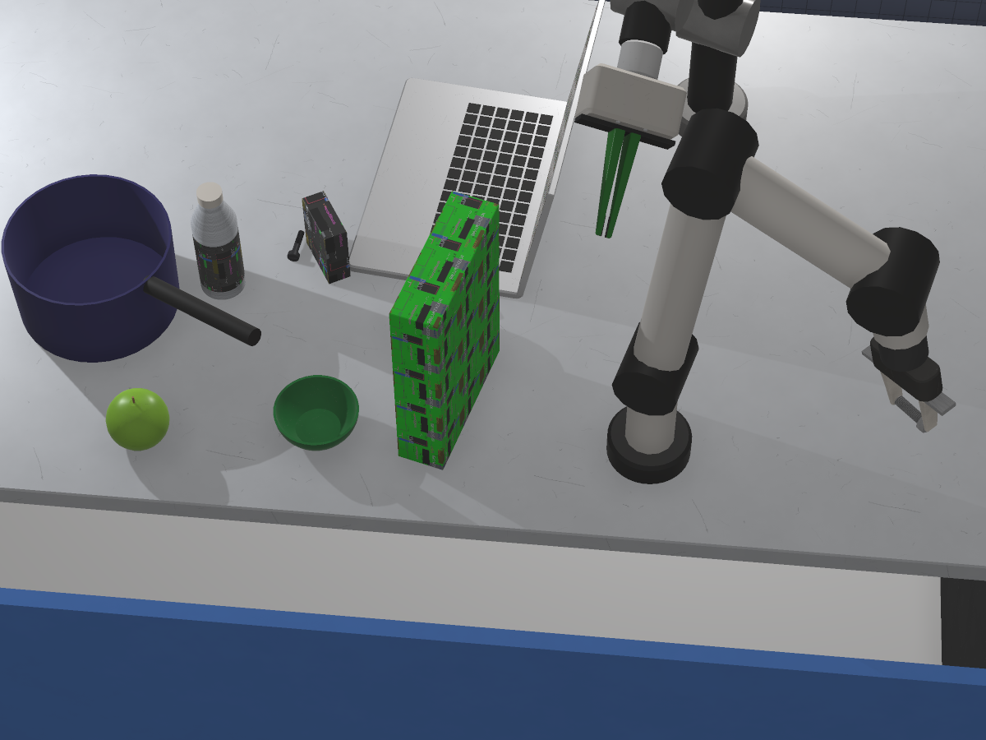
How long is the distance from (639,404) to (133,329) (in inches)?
24.48

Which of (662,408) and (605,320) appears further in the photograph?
(605,320)

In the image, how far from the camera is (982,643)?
114.42 inches

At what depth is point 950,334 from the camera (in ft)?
9.230

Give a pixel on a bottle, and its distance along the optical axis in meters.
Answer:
(217,244), 2.765 meters

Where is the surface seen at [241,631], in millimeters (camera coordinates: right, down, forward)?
(-265, 275, 2466)

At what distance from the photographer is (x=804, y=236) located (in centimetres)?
228.5

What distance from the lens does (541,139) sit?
2984 mm

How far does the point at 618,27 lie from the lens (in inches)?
122.79

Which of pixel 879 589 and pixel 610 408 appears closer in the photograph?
pixel 610 408

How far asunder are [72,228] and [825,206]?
1.024 m

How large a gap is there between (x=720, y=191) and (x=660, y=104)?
0.476 metres

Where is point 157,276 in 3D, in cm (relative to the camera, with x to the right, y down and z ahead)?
(-39.3, -10.9, 273.8)

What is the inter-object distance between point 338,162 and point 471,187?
17.8 cm

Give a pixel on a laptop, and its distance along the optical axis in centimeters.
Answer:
[470, 160], 296.3 centimeters

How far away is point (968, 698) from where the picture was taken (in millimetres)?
2432

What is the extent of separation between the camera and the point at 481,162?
2.962m

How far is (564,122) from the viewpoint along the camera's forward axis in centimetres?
281.6
